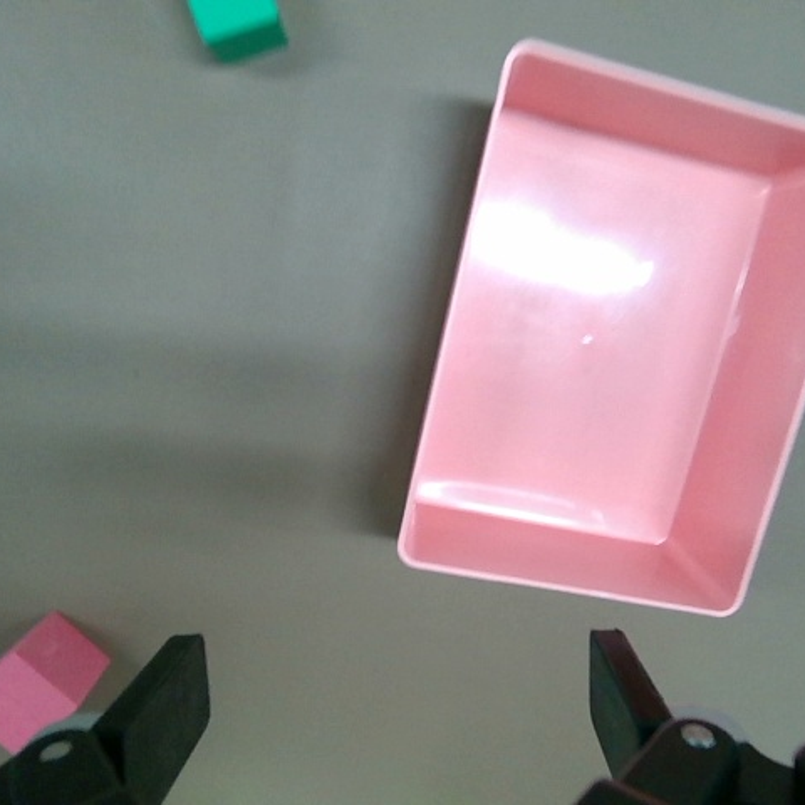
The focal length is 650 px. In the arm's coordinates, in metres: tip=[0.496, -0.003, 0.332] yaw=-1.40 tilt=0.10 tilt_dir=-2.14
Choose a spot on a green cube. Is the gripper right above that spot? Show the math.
Green cube: at (238, 29)
Spot straight below the gripper: (391, 404)
Offset right in the image: about -0.089 m
Offset up in the image: about 0.246 m
Image right, in the arm's axes = (cos(yaw), sin(yaw)) = (cos(-1.40), sin(-1.40)) = (0.170, -0.985)
Image up, in the arm's axes = (-sin(yaw), cos(yaw)) = (0.985, 0.170)
Move = offset right * image right + offset up * image up = -0.089 * (0.170, -0.985) + 0.246 * (0.985, 0.170) = (0.227, 0.129) m
Goal = tip + move = (0.496, -0.003) + (0.227, 0.129) = (0.723, 0.126) m
Distance to move = sqrt(0.227^2 + 0.129^2) = 0.261 m
Lined up (within 0.02 m)? 0.261 >= 0.02, so no
